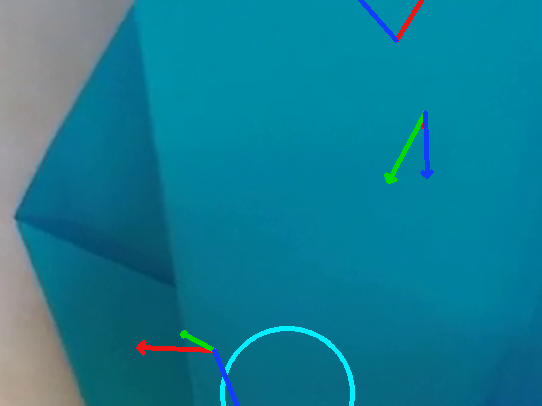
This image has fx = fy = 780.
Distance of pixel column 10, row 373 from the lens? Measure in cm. ~9.4 cm
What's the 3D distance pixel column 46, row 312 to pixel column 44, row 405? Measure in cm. ~1.2 cm
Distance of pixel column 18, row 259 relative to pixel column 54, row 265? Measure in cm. ~0.4 cm
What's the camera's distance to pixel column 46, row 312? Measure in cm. ~9.3 cm
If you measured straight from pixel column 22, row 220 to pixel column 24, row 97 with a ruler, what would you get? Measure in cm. ~1.4 cm
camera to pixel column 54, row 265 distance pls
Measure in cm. ~9.2 cm
